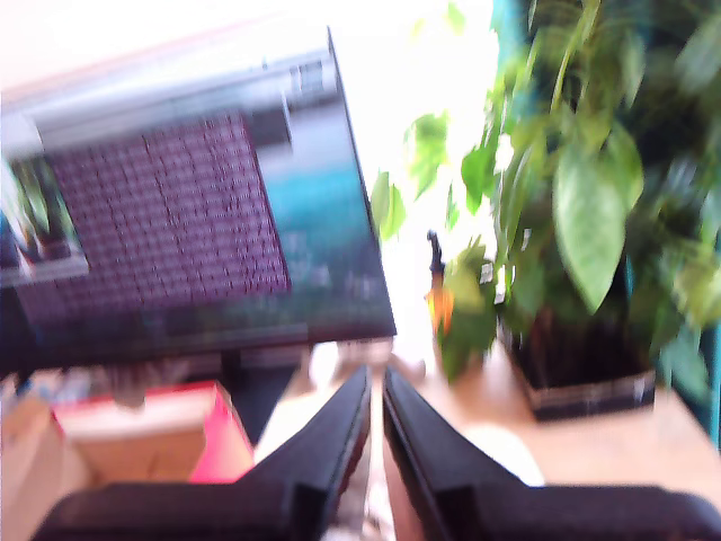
Query: Camera distance of point x=628, y=369? [cm] Number only.
Result: 53.6
Query: Is point x=620, y=33 nearer than 100 cm to the camera or not? Write 1 for yes and 0 for no.
Result: 1
Query: Which is the closer of the two, point x=114, y=184 or point x=554, y=45?
Result: point x=554, y=45
Query: What depth would a depth sensor at the camera report for point x=469, y=167? [cm] Number only.
Result: 57.1
Query: Need depth of point x=474, y=43 from the camera. [cm] Number only.
Result: 55.1
